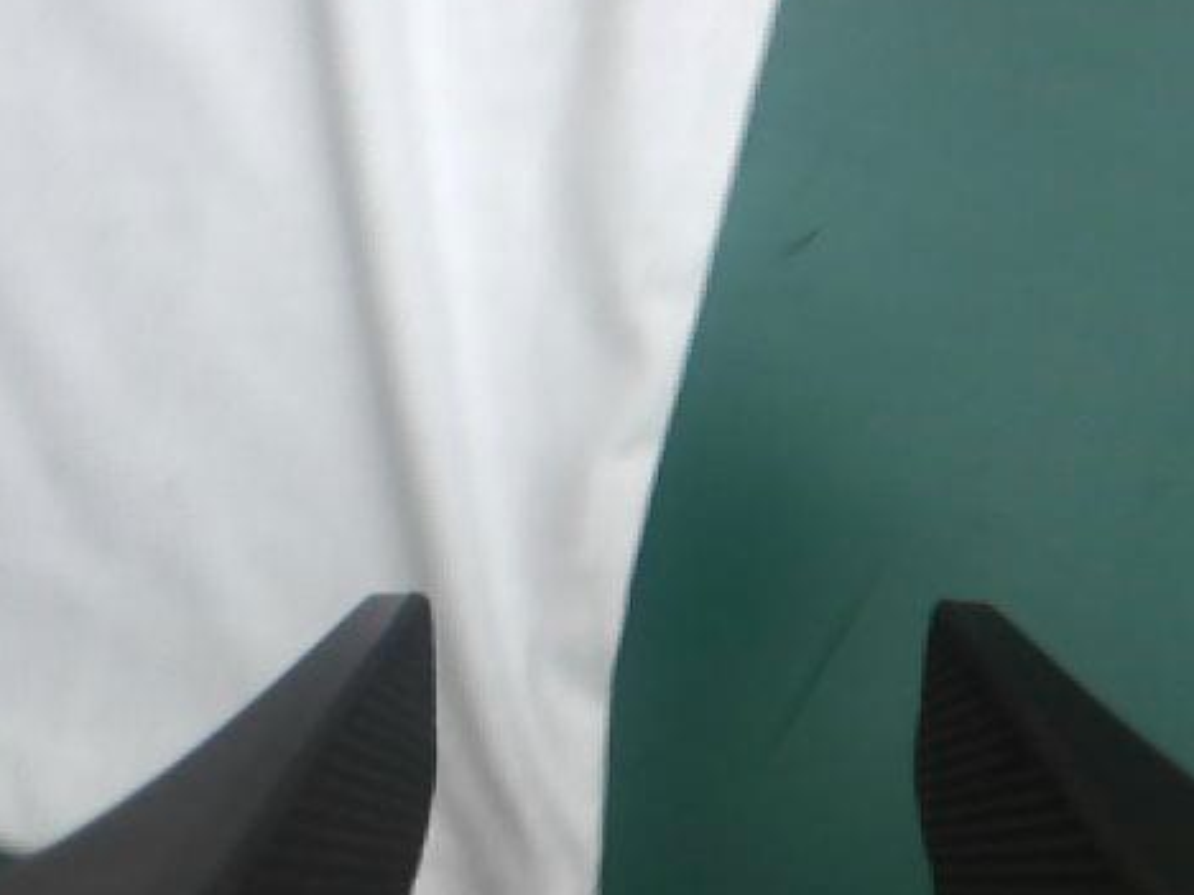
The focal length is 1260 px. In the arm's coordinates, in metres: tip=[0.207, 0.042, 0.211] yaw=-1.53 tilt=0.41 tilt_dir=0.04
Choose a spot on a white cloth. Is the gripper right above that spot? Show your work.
White cloth: pixel (294, 141)
Where the gripper would land: (667, 548)
Error right in the image ~ -0.074 m
Error up in the image ~ 0.078 m
Image right, in the arm's axes = (cos(yaw), sin(yaw)) = (cos(-1.53), sin(-1.53)) = (0.041, -0.999)
Image up, in the arm's axes = (-sin(yaw), cos(yaw)) = (0.999, 0.041)
Move = error right * image right + error up * image up = -0.074 * (0.041, -0.999) + 0.078 * (0.999, 0.041) = (0.075, 0.077) m
Goal = tip + move = (0.207, 0.042) + (0.075, 0.077) = (0.282, 0.119) m
Distance to move = sqrt(0.075**2 + 0.077**2) = 0.107 m
Lined up (within 0.02 m)? 0.107 >= 0.02, so no
